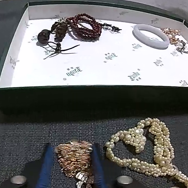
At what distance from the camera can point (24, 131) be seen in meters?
0.131

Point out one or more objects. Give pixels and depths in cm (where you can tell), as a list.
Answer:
- pearl necklace (150, 149)
- white bangle (151, 37)
- green tray (115, 96): 13.8 cm

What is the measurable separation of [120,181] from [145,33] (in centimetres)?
27.8

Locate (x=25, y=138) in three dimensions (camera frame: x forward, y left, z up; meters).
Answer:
(0.127, 0.057, -0.037)

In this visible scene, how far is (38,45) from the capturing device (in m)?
0.212

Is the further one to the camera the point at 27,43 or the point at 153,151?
the point at 27,43

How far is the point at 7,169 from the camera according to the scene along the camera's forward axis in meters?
0.106

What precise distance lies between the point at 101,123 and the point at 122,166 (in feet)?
0.143

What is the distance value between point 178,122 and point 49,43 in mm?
193

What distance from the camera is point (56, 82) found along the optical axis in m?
0.170

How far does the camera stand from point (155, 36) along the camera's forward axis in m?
0.288

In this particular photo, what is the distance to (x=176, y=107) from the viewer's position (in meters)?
0.173

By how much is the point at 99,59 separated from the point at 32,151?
0.452ft

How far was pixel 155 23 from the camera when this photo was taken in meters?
0.314

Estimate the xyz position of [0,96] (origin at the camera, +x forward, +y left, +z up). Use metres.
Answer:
(0.116, 0.074, -0.001)

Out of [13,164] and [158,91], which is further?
[158,91]

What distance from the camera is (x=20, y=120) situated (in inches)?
5.39

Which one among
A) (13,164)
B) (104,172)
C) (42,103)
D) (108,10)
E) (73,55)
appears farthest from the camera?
(108,10)
